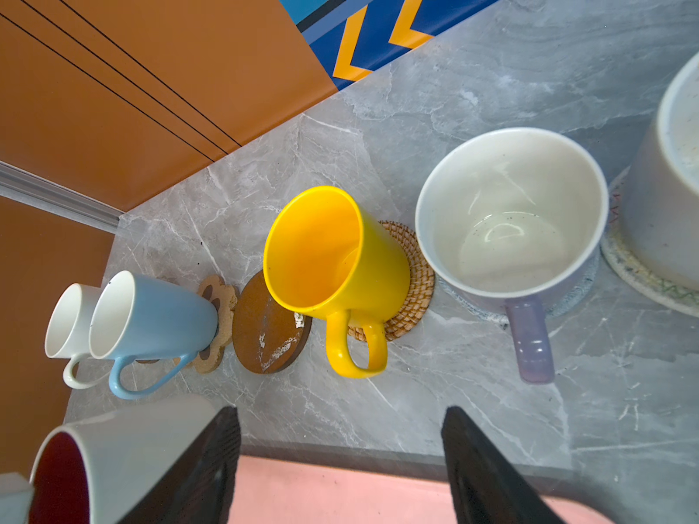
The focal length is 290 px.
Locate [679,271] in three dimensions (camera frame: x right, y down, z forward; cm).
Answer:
(16.3, 0.4, 14.8)

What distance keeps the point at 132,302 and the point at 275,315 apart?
13.4 cm

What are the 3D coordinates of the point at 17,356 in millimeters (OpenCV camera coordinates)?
(-596, 159, 522)

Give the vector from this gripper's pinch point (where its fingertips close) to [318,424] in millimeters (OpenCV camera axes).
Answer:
(-26, 89, 173)

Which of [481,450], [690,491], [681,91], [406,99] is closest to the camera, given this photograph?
[481,450]

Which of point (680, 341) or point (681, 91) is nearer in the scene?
point (681, 91)

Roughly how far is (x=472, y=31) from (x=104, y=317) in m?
0.49

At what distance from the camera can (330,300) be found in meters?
0.18

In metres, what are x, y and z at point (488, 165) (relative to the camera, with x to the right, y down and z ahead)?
(0.085, -0.055, 0.179)

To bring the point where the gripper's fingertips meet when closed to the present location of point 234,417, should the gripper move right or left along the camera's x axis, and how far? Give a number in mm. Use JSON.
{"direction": "left", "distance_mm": 32}

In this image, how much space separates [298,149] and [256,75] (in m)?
0.11

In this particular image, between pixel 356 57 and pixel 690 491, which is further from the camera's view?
pixel 356 57

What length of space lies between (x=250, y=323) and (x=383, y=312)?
0.575 ft

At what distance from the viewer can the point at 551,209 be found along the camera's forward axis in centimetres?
19.5

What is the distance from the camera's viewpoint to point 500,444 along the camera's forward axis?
0.20m

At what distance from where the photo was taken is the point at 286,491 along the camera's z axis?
26.2cm

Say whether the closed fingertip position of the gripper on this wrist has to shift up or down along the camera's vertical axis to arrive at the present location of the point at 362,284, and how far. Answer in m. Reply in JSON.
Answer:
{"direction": "up", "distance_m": 0.035}

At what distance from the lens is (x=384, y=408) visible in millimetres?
243

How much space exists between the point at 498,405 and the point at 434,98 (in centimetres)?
27.2

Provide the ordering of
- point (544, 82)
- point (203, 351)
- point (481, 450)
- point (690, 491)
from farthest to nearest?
point (203, 351) → point (544, 82) → point (690, 491) → point (481, 450)

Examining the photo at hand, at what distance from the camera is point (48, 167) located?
1.776ft

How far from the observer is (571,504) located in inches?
6.53

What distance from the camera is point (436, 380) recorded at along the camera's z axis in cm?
23.0

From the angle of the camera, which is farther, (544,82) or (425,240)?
(544,82)

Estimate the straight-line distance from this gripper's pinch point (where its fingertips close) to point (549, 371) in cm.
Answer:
10.6

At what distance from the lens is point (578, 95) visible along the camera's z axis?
0.23m

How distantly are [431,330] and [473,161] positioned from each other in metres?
0.13
